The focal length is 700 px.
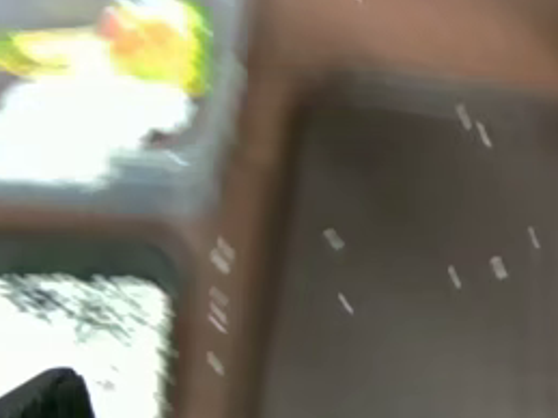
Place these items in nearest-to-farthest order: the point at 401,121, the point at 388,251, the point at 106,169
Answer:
the point at 106,169 < the point at 388,251 < the point at 401,121

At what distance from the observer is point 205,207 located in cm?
41.1

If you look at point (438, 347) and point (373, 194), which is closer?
point (438, 347)

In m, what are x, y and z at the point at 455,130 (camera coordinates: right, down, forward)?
(0.112, -0.050, 0.430)

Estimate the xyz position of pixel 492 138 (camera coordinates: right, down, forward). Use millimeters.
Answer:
(135, -44, 427)

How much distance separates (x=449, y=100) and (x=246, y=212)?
0.482ft

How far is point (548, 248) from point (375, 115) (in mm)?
133

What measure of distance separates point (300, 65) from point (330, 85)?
2.7 cm

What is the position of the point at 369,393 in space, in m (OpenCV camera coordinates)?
(0.049, 0.096, 0.372)

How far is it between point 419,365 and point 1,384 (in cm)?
21.0

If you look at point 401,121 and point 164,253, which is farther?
point 401,121

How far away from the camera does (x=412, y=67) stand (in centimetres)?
45.1

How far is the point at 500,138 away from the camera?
42.7cm

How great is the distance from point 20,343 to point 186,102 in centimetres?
15.2

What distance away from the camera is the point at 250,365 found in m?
0.379

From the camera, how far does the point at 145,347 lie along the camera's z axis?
15.10 inches

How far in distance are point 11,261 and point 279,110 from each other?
6.70 inches

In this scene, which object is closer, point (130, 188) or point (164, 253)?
point (130, 188)

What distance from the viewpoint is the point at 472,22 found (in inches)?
18.36

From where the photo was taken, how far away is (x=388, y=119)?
433 mm

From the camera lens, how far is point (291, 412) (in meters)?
0.370

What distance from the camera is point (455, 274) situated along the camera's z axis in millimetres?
395

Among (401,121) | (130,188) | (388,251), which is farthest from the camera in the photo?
(401,121)
